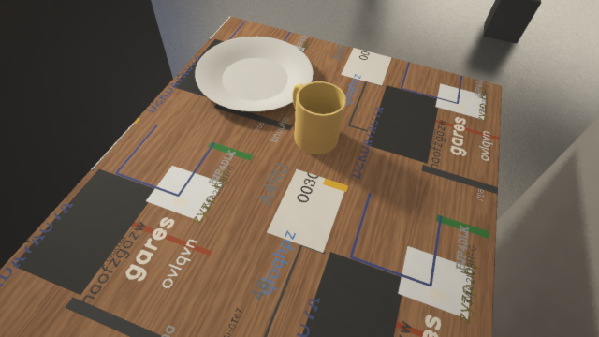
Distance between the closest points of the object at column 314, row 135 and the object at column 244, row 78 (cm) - 1.2 centimetres
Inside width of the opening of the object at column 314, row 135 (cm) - 6.9 centimetres
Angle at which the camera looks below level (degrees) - 53 deg
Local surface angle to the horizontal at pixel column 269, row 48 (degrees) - 24 deg
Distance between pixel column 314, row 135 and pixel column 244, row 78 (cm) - 22.4 centimetres
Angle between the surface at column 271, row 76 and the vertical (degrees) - 90 deg
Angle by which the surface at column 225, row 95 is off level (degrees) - 20 deg
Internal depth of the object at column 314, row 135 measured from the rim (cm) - 8.7 centimetres
